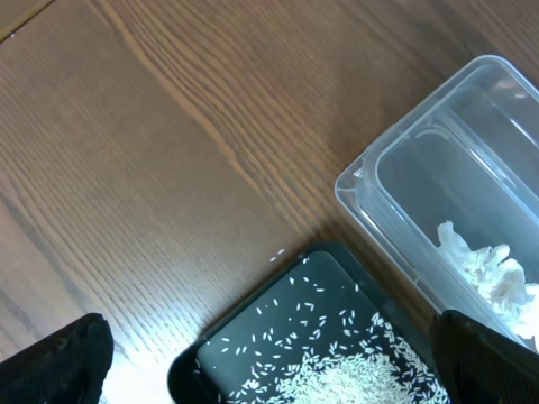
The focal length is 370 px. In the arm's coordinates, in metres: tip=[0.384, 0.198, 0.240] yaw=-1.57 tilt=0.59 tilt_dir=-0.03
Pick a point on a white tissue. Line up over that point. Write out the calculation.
White tissue: at (537, 309)
Where the gripper would land: (261, 273)
Error right in the picture ~ 0.228 m
Error up in the picture ~ -0.025 m
Picture right, in the arm's axes = (cos(yaw), sin(yaw)) = (cos(-1.57), sin(-1.57)) = (0.001, -1.000)
Picture up, in the arm's axes = (-sin(yaw), cos(yaw)) = (1.000, 0.001)
Move = error right * picture right + error up * picture up = 0.228 * (0.001, -1.000) + (-0.025) * (1.000, 0.001) = (-0.025, -0.228) m
New position = tip + move = (0.384, 0.198) + (-0.025, -0.228) = (0.359, -0.030) m
Length of the move = sqrt((-0.025)**2 + (-0.228)**2) = 0.229 m
Lined up already (within 0.02 m)? 0.229 >= 0.02, so no
